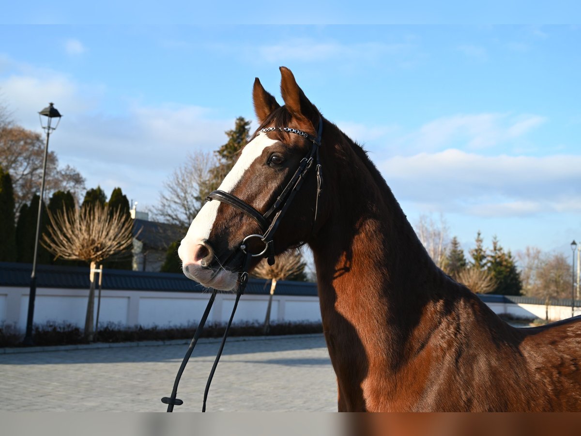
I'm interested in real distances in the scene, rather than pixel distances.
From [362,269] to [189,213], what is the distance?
108 feet

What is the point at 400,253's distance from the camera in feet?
7.27

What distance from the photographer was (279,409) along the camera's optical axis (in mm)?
8500

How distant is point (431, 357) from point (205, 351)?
1559 cm

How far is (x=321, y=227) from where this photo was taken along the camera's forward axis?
223cm

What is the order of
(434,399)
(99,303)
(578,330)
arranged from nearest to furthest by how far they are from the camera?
(434,399)
(578,330)
(99,303)

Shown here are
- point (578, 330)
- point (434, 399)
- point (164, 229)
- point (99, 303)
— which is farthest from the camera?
point (164, 229)

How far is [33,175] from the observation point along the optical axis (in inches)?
1473

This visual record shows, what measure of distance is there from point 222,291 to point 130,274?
1865 centimetres

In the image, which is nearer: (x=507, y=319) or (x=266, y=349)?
(x=266, y=349)

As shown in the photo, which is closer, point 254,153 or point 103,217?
point 254,153

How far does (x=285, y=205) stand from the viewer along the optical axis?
2111 millimetres

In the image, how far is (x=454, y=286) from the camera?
89.6 inches

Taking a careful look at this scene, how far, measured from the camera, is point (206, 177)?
34219mm

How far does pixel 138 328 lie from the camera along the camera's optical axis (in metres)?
19.1

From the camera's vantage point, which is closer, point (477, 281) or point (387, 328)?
point (387, 328)

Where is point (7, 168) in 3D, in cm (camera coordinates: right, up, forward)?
(-1902, 334, 3547)

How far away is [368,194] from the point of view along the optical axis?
2270 mm

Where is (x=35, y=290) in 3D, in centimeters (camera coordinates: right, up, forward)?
(-740, -211, 1528)

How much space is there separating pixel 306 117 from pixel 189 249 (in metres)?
0.77

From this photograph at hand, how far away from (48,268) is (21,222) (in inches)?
208

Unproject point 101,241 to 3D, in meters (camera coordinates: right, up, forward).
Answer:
(-6.11, -0.74, 17.06)

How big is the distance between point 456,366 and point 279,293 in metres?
24.4
